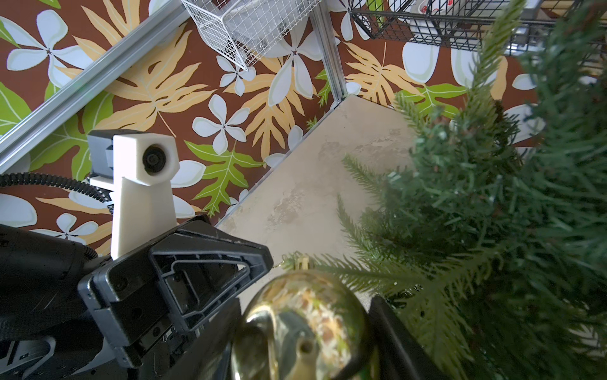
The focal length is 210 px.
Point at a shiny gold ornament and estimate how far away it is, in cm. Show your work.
Location: (304, 330)
Endpoints: (240, 325), (369, 325)
Size in the image = 369 - 240 = 129 px
Actual size: about 4.4 cm
Depth = focal length * actual size / size in the image = 210 * 4.4 / 129 = 7.2 cm
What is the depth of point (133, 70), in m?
0.40
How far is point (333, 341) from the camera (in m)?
0.07
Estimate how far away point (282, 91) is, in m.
0.62
